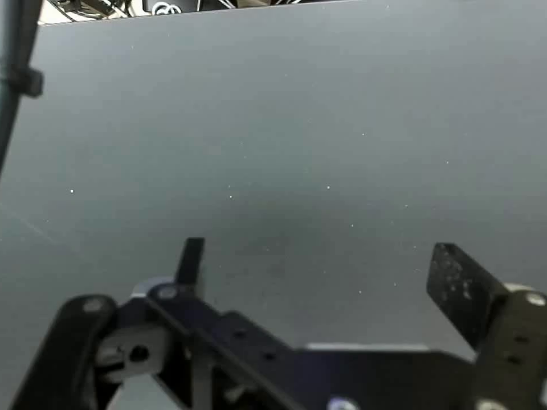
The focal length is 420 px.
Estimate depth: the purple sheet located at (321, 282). Purple sheet not visible
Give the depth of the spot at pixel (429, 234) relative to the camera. 21.7 inches
